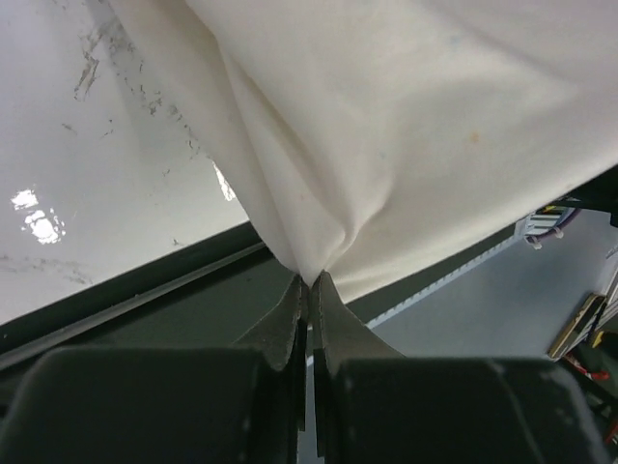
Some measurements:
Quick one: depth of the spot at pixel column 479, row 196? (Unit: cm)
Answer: approximately 16.4 cm
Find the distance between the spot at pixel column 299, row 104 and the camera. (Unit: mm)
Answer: approximately 145 mm
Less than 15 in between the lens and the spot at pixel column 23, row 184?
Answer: yes
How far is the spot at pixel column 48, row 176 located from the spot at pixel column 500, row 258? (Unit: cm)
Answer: approximately 42.9 cm
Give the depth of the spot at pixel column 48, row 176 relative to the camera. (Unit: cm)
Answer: approximately 16.6 cm
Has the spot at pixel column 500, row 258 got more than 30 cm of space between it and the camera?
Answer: yes
